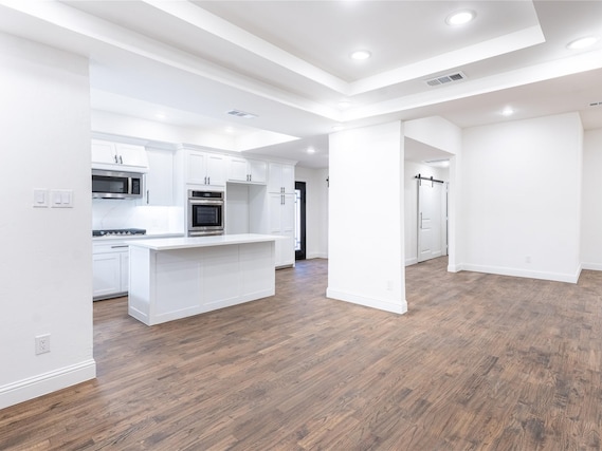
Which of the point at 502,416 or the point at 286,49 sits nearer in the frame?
the point at 502,416

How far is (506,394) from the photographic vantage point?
91.3 inches

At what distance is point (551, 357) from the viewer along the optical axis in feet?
9.40

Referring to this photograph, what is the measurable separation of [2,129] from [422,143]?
511cm

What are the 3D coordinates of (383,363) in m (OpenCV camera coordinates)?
(0.70, 1.17, 2.83)

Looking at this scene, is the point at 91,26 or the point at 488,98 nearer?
the point at 91,26

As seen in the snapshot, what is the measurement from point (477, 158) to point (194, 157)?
552 cm

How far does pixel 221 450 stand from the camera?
183cm

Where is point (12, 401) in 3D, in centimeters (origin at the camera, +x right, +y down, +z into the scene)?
(-190, 117, 230)

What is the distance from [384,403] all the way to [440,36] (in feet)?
9.64

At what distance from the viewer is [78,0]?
216cm

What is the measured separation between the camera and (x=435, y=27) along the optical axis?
2695mm

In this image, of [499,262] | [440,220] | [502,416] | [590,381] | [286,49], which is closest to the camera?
[502,416]

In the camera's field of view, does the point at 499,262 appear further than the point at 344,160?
Yes

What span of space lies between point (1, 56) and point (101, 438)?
2469 mm

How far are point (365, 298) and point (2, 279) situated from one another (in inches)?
144

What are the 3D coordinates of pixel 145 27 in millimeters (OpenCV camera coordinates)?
(-1108, -1414, 2447)

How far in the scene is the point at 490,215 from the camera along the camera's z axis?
257 inches

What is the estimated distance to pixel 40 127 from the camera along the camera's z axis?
7.92 ft

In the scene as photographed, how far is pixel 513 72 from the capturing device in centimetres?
313

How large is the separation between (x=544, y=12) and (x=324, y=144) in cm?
385

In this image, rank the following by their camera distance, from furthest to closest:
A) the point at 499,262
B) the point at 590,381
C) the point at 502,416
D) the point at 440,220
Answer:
the point at 440,220 → the point at 499,262 → the point at 590,381 → the point at 502,416

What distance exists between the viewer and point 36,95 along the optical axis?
2393 millimetres
